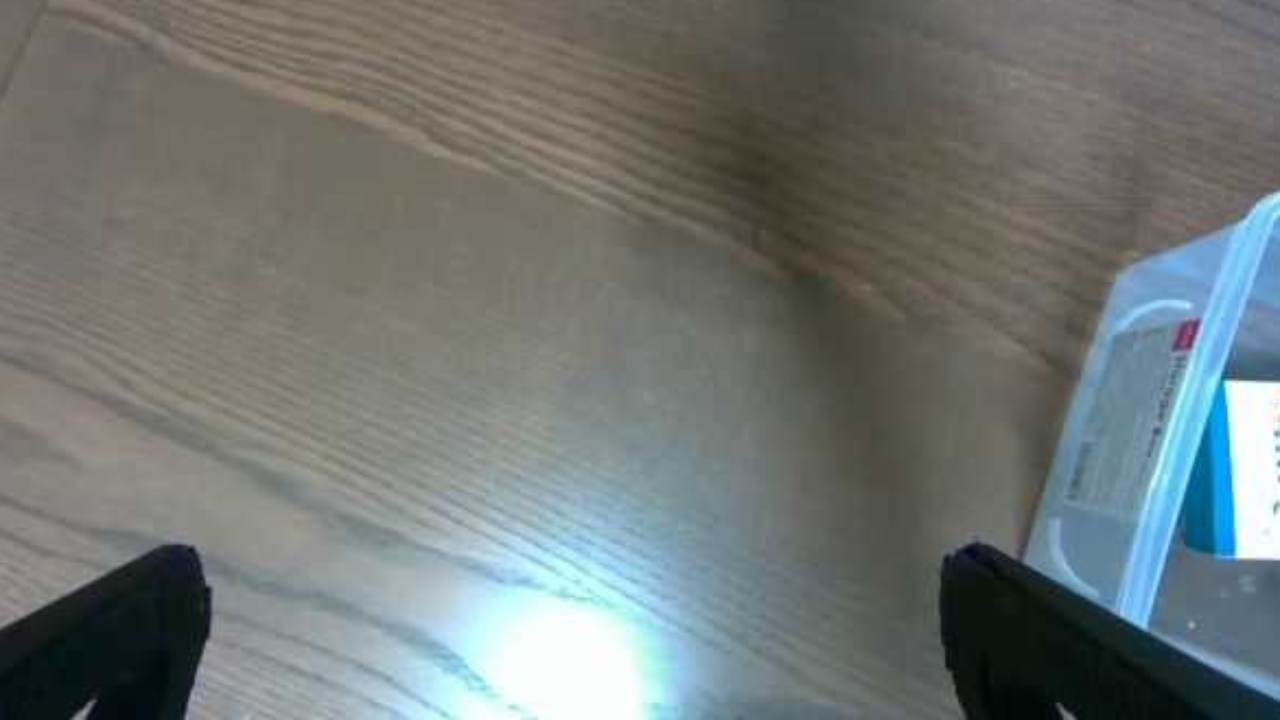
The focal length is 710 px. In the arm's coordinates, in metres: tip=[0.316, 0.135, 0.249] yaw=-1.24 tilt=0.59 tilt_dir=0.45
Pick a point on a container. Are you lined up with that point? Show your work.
Container: pixel (1206, 600)
Spot straight below the gripper: (629, 464)
Gap right in the image ≈ 0.266 m
Gap up in the image ≈ -0.057 m
Image right, in the arm's axes = (cos(yaw), sin(yaw)) = (cos(-1.24), sin(-1.24)) = (0.325, -0.946)
Image up, in the arm's axes = (-sin(yaw), cos(yaw)) = (0.946, 0.325)
Move = gap right * image right + gap up * image up = 0.266 * (0.325, -0.946) + (-0.057) * (0.946, 0.325) = (0.033, -0.270) m
New position = tip + move = (0.316, 0.135) + (0.033, -0.270) = (0.349, -0.135) m
Length of the move = sqrt(0.033^2 + (-0.270)^2) = 0.272 m
Lined up (within 0.02 m)? 0.272 >= 0.02, so no
